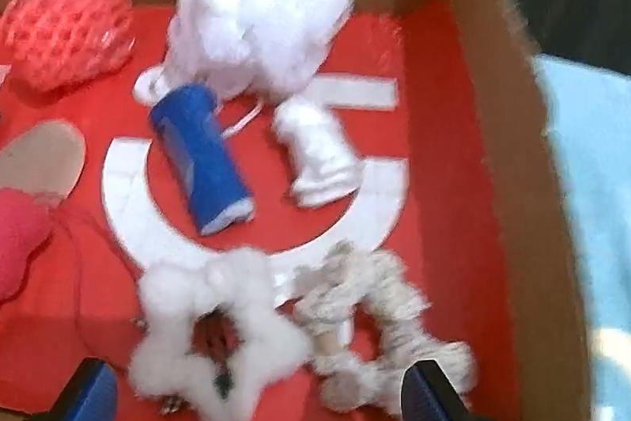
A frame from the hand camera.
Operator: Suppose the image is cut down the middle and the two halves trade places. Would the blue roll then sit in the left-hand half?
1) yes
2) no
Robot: 2)
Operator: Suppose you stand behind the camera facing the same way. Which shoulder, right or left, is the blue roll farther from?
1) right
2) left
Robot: 1)
